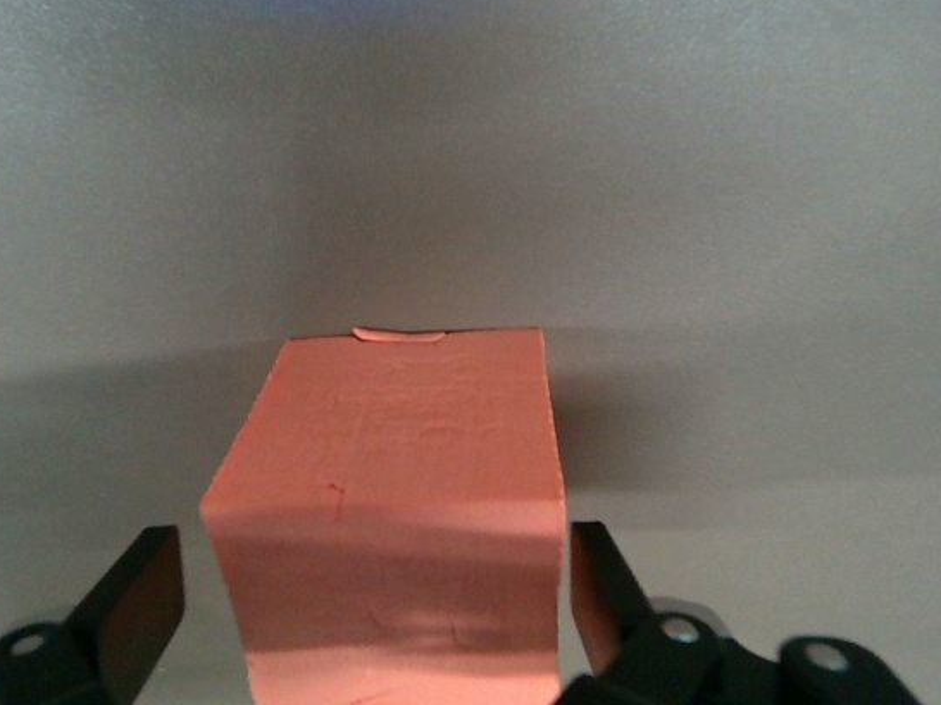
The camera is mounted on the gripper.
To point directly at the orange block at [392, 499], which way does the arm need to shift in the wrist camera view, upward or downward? Up.
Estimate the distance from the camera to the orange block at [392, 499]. 11.4 centimeters.
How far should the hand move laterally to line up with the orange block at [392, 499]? Right by 0.5 centimeters.
